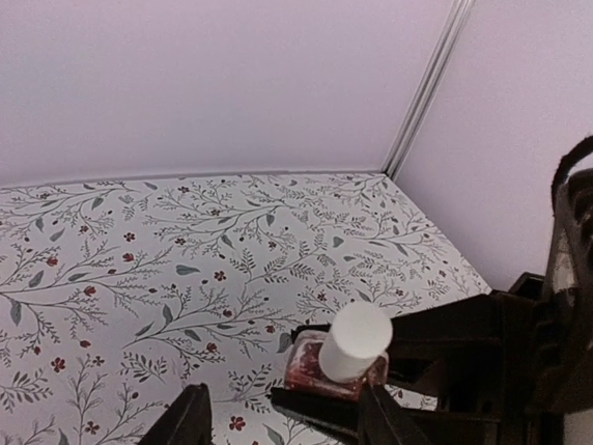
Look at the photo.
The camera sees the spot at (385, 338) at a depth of 0.085 m.
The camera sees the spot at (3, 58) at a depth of 0.344 m.
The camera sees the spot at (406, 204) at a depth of 0.765 m.
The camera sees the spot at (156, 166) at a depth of 0.591 m.
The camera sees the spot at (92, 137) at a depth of 0.500 m.
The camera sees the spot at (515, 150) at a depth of 0.600 m.
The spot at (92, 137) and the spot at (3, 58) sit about 0.201 m from each other.
